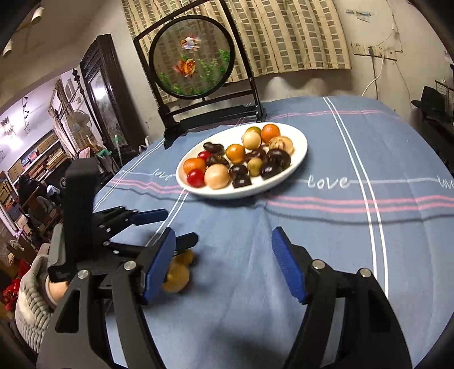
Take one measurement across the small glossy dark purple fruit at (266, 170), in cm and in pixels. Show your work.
True size ≈ 3.1 cm
Edge pixels: (260, 174), (278, 165)
Size in the image = √((278 - 260)² + (174 - 165)²) = 20 px
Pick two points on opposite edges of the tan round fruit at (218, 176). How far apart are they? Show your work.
True size ≈ 4.2 cm
Edge pixels: (204, 179), (228, 174)
Size in the image = √((228 - 204)² + (179 - 174)²) = 25 px
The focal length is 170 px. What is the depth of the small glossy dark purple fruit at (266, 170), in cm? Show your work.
Depth = focal length × true size / size in the image = 170 × 3.1 / 20 = 26.4 cm
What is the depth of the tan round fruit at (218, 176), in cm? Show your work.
Depth = focal length × true size / size in the image = 170 × 4.2 / 25 = 28.6 cm
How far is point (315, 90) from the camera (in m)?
0.869
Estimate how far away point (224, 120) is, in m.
0.545
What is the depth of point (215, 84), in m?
0.479
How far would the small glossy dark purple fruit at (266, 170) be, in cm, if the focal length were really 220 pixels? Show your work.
Depth = focal length × true size / size in the image = 220 × 3.1 / 20 = 34.1 cm
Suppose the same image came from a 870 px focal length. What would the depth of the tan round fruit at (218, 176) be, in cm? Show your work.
Depth = focal length × true size / size in the image = 870 × 4.2 / 25 = 146.2 cm
